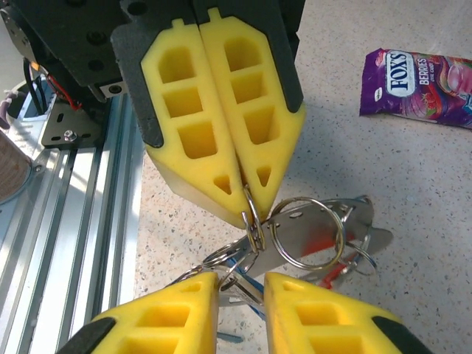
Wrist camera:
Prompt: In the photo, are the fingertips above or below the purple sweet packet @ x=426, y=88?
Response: The fingertips appear below the purple sweet packet @ x=426, y=88 in the photo.

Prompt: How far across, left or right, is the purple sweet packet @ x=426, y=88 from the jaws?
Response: Compared with the fingertips, the purple sweet packet @ x=426, y=88 sits off to the side by 23.2cm right.

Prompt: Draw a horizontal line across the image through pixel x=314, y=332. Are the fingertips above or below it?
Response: The fingertips appear above pixel x=314, y=332 in the image.

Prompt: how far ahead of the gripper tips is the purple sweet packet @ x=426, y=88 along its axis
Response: Projected onto the approach axis, the distance from the fingertips to the purple sweet packet @ x=426, y=88 comes to 30.1cm.

